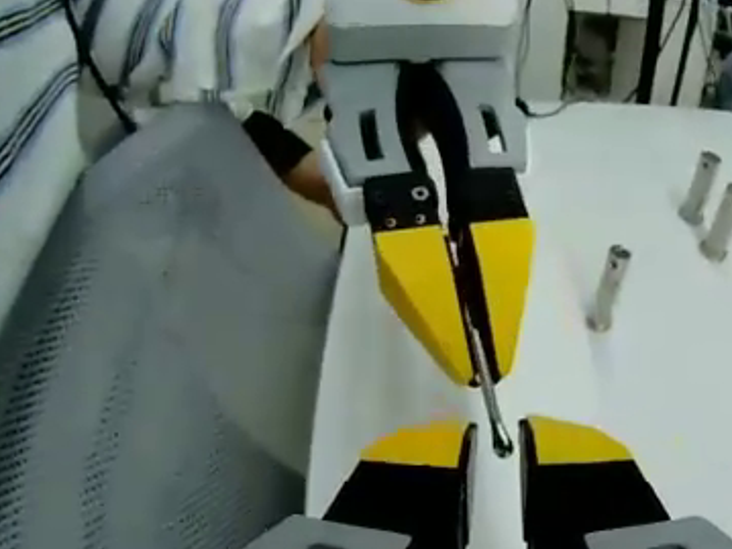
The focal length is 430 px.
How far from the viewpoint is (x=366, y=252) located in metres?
0.34

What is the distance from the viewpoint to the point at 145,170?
223 millimetres

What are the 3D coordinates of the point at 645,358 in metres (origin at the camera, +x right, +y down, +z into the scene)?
(0.166, 0.056, 0.222)

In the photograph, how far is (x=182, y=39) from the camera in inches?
9.10

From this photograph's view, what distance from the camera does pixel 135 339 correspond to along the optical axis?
0.20 meters

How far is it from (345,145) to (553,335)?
183mm

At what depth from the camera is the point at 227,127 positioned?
27.3 centimetres

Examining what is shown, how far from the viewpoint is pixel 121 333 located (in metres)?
0.20

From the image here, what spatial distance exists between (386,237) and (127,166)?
17.5 cm

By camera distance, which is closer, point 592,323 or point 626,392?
point 626,392

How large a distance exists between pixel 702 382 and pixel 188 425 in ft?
0.96

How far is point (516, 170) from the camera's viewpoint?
0.455 feet

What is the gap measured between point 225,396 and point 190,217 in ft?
0.34

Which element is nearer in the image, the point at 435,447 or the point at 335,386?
the point at 435,447

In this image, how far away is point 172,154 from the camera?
23.7 cm

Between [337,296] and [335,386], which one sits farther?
[337,296]

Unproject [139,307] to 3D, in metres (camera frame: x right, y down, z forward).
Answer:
(-0.122, 0.020, 0.207)
